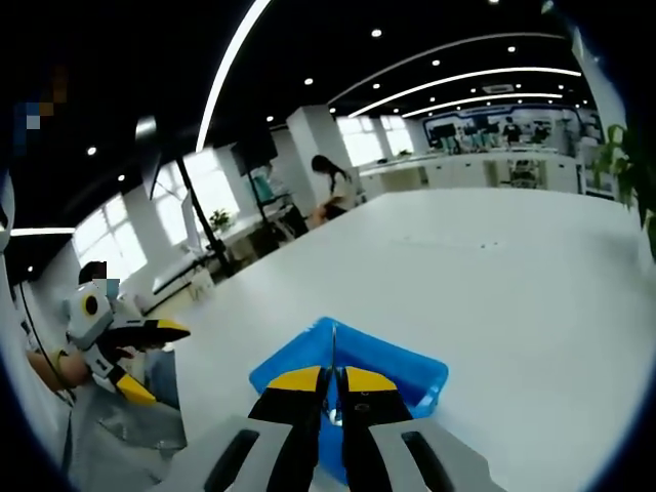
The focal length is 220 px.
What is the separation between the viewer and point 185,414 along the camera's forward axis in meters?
0.211

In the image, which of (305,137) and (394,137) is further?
(394,137)

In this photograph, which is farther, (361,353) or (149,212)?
(149,212)

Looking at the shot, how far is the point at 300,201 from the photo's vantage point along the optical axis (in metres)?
4.515

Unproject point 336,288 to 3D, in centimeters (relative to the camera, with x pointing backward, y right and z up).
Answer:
(-42.1, 1.1, -5.0)

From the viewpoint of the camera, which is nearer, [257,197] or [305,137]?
[257,197]

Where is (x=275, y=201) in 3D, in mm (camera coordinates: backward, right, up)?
(-1793, -484, 534)

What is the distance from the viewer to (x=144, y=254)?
2.929 m

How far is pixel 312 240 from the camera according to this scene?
0.780 metres

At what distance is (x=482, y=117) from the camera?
312.3 centimetres

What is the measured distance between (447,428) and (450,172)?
2.675 metres

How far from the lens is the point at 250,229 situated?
6.563 feet

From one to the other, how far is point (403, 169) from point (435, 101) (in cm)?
360.3

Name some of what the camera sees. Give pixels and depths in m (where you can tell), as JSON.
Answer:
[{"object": "container", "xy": [410, 374], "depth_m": 0.174}, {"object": "tweezers", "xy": [333, 354]}]

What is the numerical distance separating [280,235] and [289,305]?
6.730 ft

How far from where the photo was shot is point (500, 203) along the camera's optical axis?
0.528 metres

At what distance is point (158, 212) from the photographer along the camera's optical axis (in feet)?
9.897

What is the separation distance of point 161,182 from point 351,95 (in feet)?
13.818
